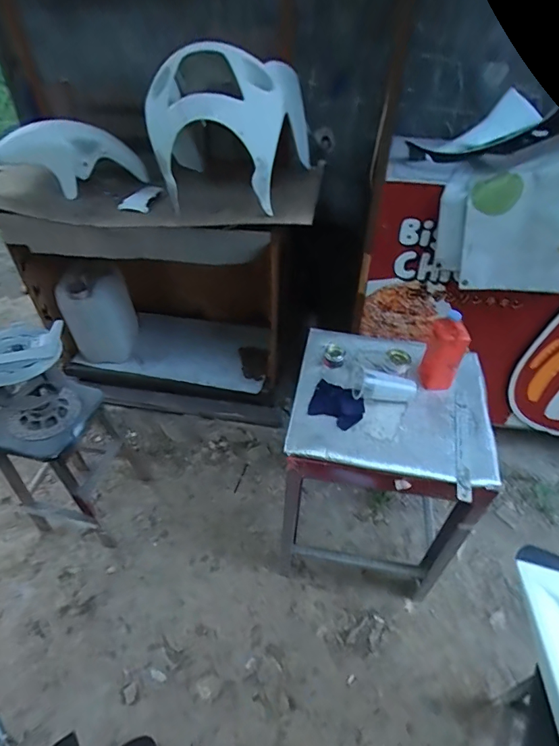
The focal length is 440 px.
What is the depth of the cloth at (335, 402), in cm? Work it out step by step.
Opposite edges: (312, 394), (363, 417)
Physical size ~ 14.6 cm
Size in pixels = sqrt((363 - 312)**2 + (417 - 394)**2) = 56 px
Distance = focal length * physical size / size in pixels = 440 * 14.6 / 56 = 114.7 cm
